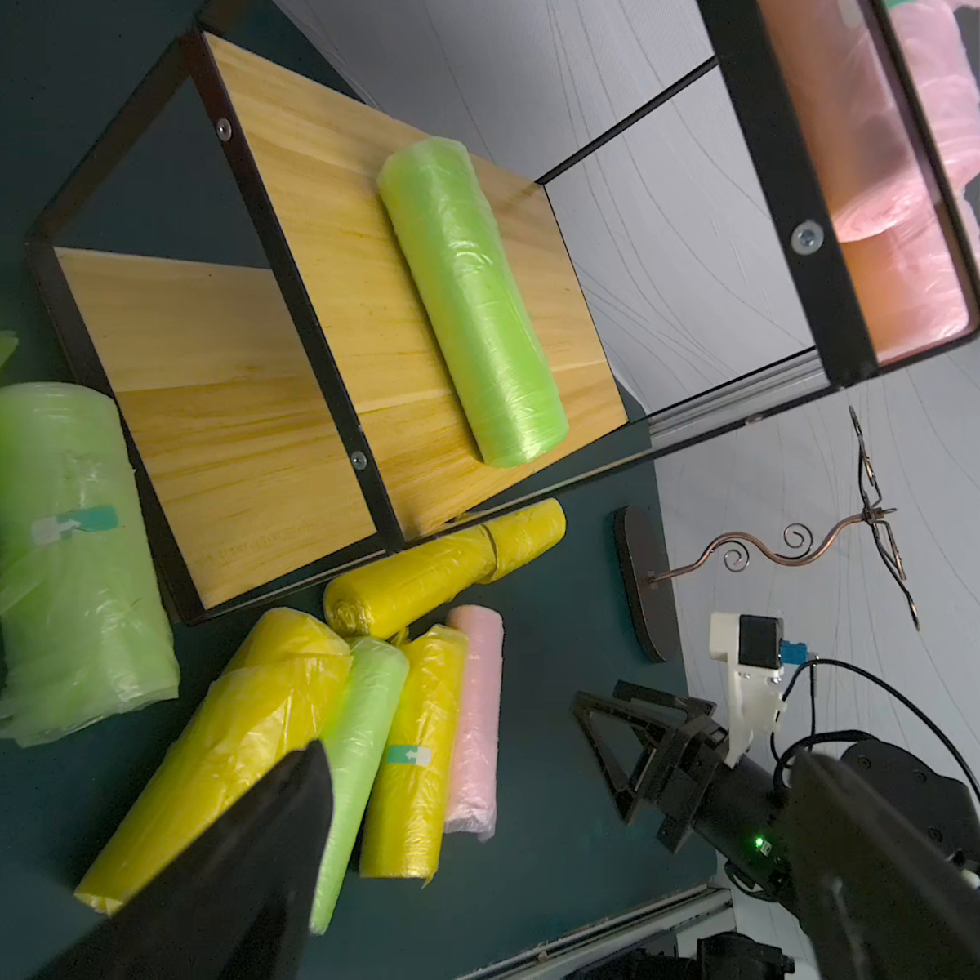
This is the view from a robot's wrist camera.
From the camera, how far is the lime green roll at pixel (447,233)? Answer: 24.7 centimeters
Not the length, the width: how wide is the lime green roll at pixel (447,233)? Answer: 4.4 centimeters
